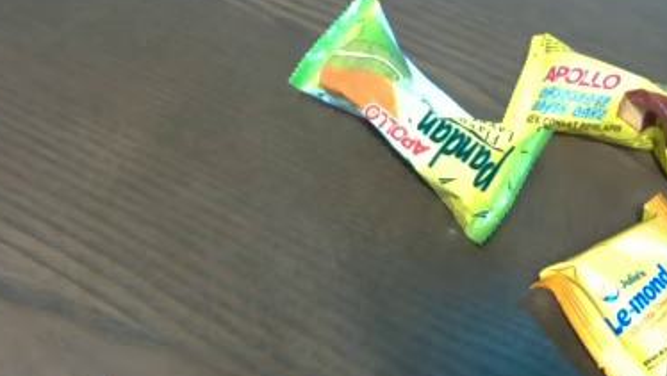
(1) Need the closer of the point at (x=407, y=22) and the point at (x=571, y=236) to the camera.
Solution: the point at (x=571, y=236)
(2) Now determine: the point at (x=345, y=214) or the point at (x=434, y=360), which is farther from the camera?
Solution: the point at (x=345, y=214)
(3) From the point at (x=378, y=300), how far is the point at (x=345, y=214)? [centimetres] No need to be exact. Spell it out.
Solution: four centimetres
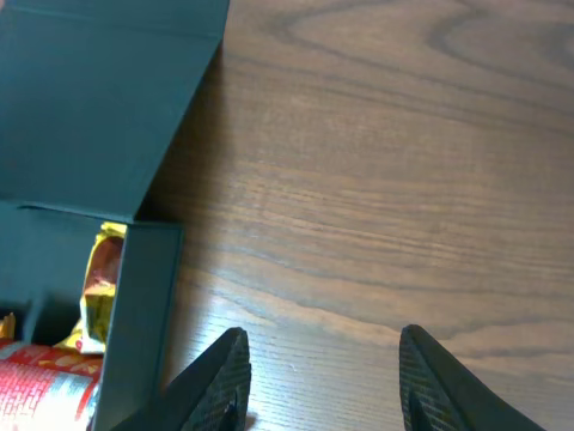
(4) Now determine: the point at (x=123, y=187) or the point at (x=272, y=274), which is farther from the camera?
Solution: the point at (x=272, y=274)
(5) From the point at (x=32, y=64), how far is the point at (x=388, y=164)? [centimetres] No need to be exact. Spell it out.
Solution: thirty centimetres
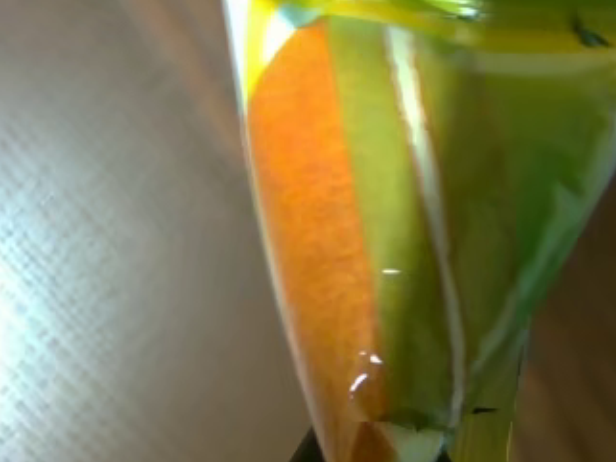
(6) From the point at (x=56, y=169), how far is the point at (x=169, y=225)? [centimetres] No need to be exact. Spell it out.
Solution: three centimetres
